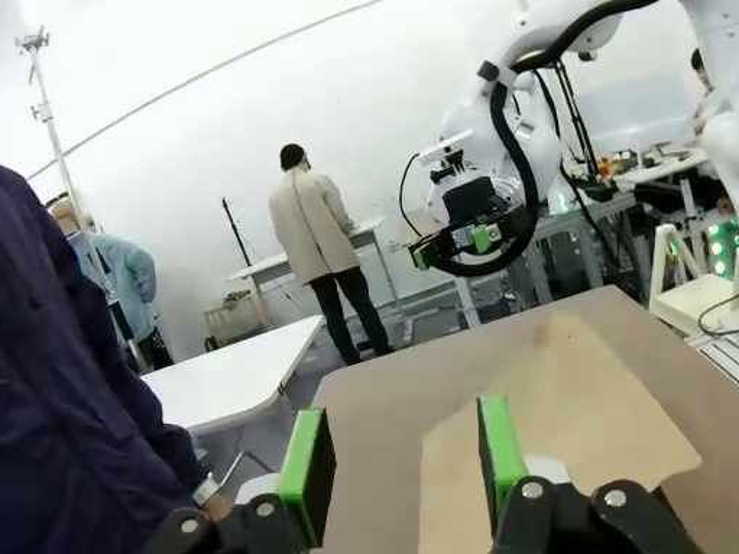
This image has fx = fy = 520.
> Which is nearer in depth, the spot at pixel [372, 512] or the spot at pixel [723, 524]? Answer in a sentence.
The closer one is the spot at pixel [723, 524].
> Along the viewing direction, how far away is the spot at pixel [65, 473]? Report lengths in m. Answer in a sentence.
The depth is 0.41 meters.
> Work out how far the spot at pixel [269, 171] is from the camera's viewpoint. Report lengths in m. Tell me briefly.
Looks like 4.19 meters.
